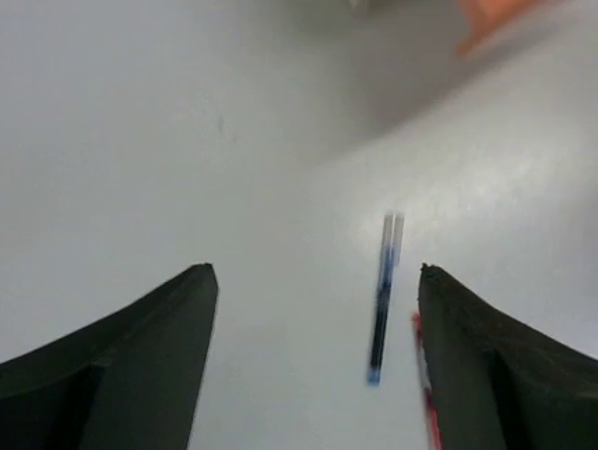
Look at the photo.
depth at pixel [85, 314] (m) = 0.45
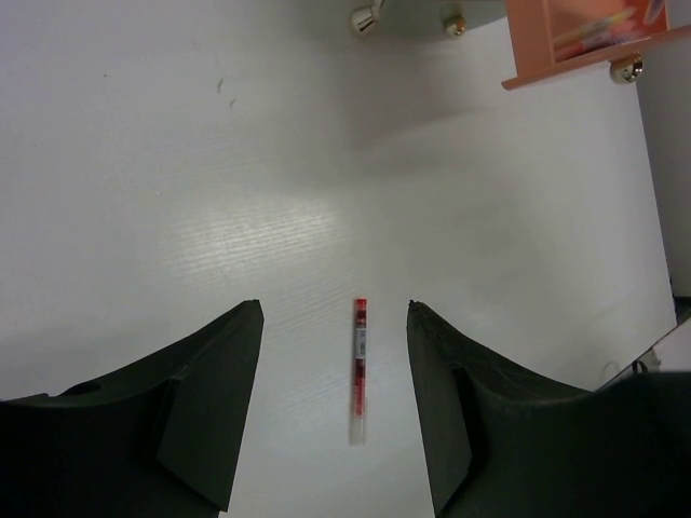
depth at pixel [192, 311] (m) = 0.34
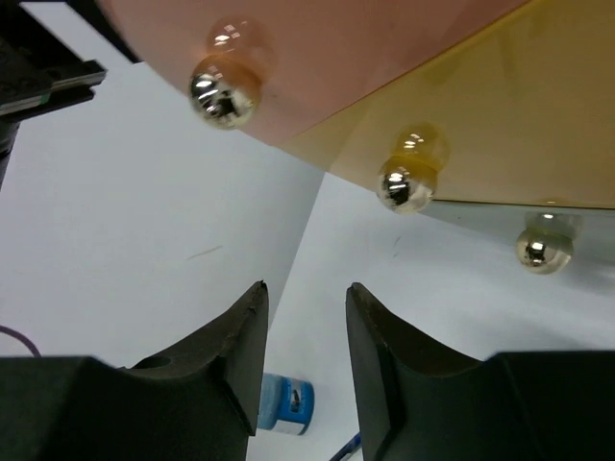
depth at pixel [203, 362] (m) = 0.07
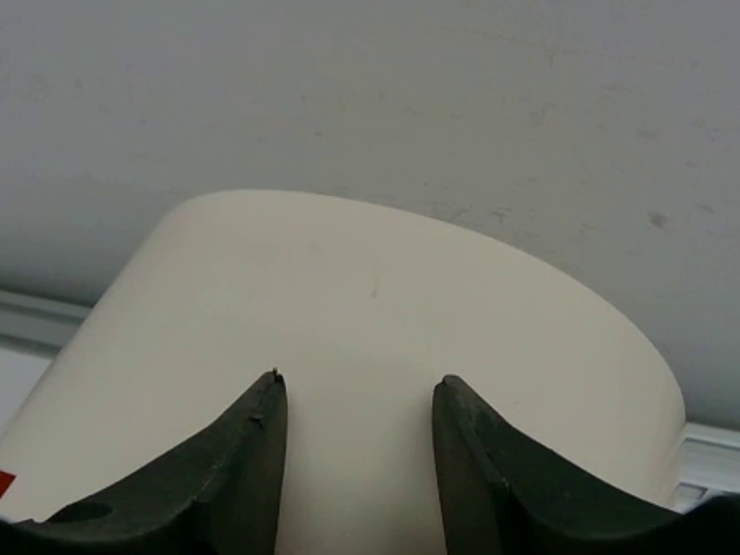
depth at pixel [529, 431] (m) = 0.15
